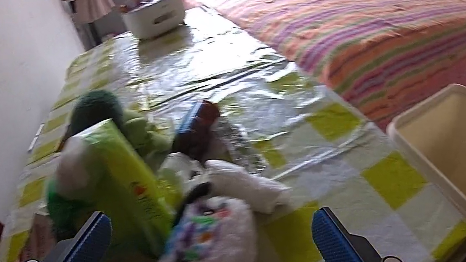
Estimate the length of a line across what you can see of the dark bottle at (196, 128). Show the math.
Physical span ≈ 3.9 cm
Edge pixels: (180, 124), (212, 133)
Span in the image = sqrt((212 - 180)^2 + (133 - 124)^2) = 33 px
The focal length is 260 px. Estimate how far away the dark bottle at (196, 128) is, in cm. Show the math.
Depth = focal length * physical span / span in the image = 260 * 3.9 / 33 = 30.7 cm
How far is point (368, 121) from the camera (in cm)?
27.5
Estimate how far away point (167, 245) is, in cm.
18.4
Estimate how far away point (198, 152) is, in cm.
28.6
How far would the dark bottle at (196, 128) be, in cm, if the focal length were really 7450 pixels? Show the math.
Depth = focal length * physical span / span in the image = 7450 * 3.9 / 33 = 880.5 cm
